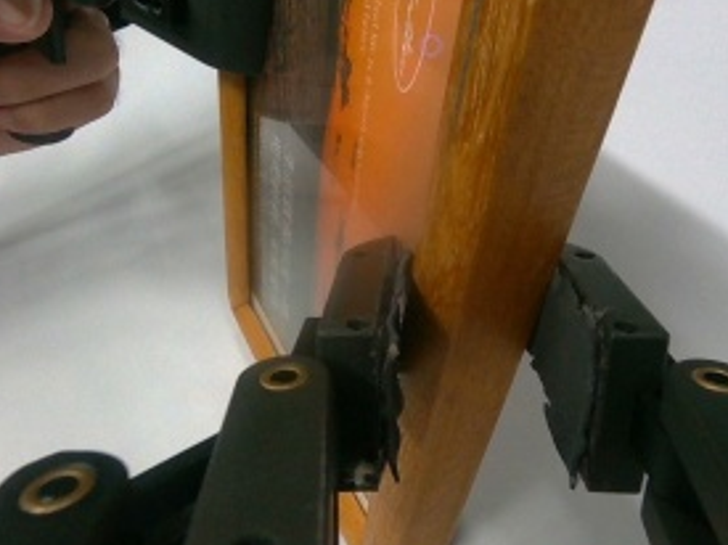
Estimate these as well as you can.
viewer distance to pixel x=618, y=382 (inches)	3
est. distance pixel x=107, y=324 to pixel x=377, y=345 (inches)	9
camera distance pixel x=671, y=276 minus pixel x=671, y=496 (inches)	5
camera-to-pixel x=377, y=345 distance (inches)	3
